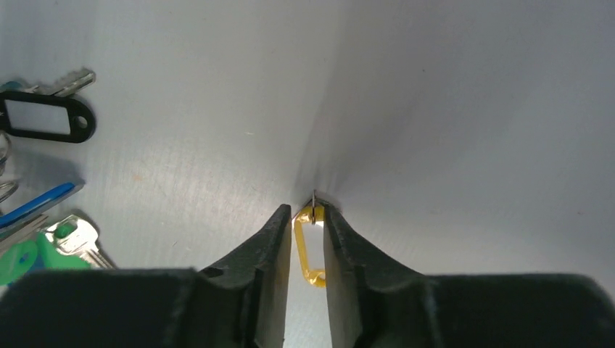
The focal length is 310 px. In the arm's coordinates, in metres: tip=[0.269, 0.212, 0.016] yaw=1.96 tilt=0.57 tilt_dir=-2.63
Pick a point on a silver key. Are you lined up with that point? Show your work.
Silver key: pixel (77, 243)
Going straight down, the gripper lands at: (308, 200)
Gap right in the image ≈ -0.128 m
Gap up in the image ≈ -0.027 m
Image right, in the arm's axes = (cos(yaw), sin(yaw)) = (cos(1.96), sin(1.96)) = (-0.379, 0.925)
Image up, in the arm's axes = (-sin(yaw), cos(yaw)) = (-0.925, -0.379)
Move = gap right · image right + gap up · image up = -0.128 · (-0.379, 0.925) + (-0.027) · (-0.925, -0.379) = (0.073, -0.108) m
New position = tip + move = (0.269, 0.212) + (0.073, -0.108) = (0.342, 0.104) m
Distance to move = √(0.073² + (-0.108)²) = 0.130 m
Lined up (within 0.02 m)? 0.130 ≥ 0.02, so no
